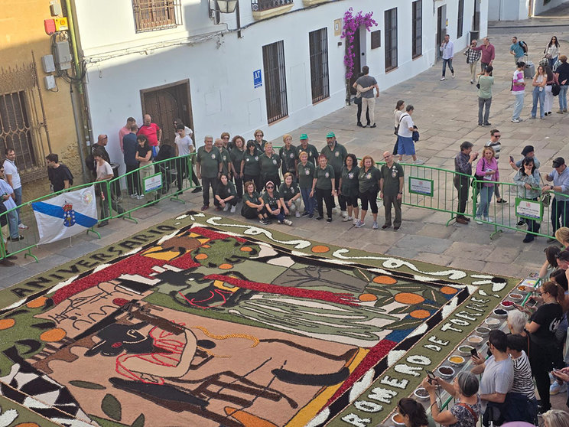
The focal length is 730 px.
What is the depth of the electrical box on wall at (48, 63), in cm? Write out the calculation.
Edges: (46, 54), (50, 73)
Physical span: about 36.7 cm
Span in pixels = sqrt((50 - 46)^2 + (73 - 54)^2) = 19 px
Distance from the camera = focal length * physical span / span in pixels = 730 * 36.7 / 19 = 1410.1 cm
